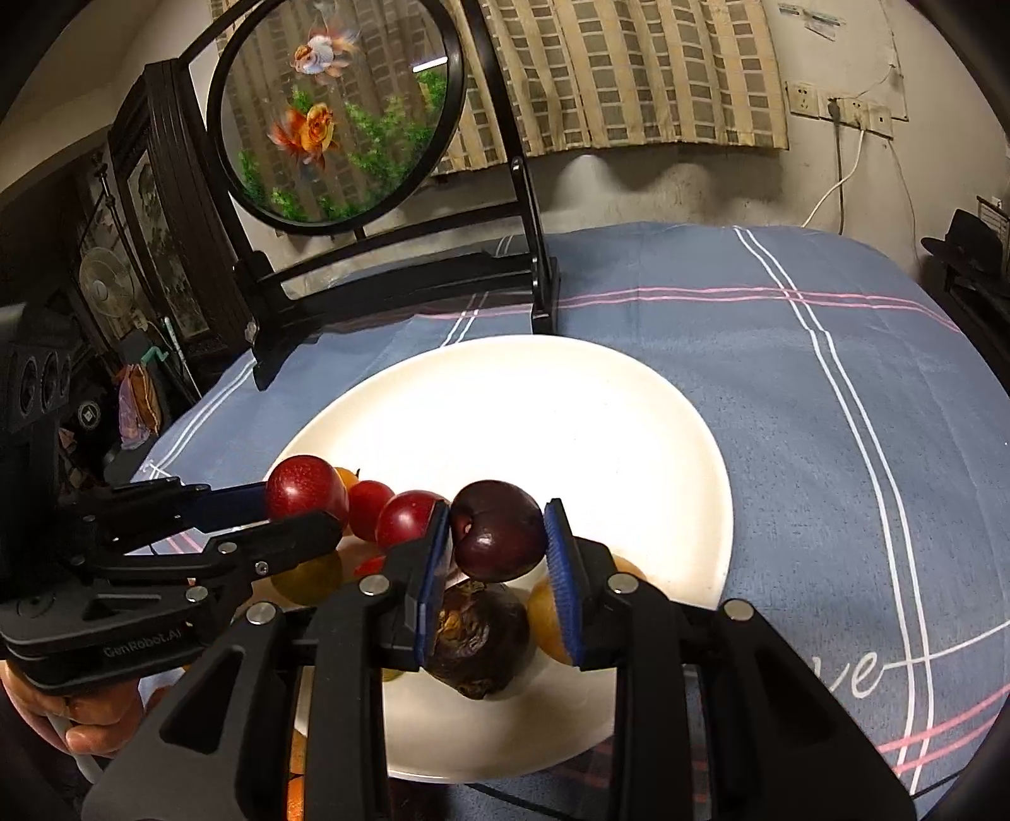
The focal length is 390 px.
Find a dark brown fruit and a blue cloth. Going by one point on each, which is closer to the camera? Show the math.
Dark brown fruit: pixel (499, 537), depth ~ 10.3 cm
Blue cloth: pixel (829, 331), depth ~ 20.6 cm
Comparison: 10.3 < 20.6
Closer to the camera: dark brown fruit
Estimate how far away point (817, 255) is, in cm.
28.6
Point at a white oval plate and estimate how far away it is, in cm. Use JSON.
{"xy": [569, 420], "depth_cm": 22.0}
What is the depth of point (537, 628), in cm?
12.2
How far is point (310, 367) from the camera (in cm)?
37.9
